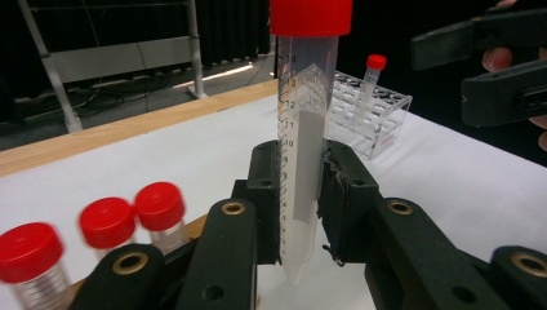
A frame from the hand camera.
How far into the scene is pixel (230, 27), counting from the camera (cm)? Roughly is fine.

228

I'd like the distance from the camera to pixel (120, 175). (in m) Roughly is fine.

0.33

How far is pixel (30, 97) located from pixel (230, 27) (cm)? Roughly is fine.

146

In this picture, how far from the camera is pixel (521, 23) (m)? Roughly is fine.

0.18

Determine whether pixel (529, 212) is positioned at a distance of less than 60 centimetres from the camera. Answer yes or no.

Yes.

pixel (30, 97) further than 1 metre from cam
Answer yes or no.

Yes.

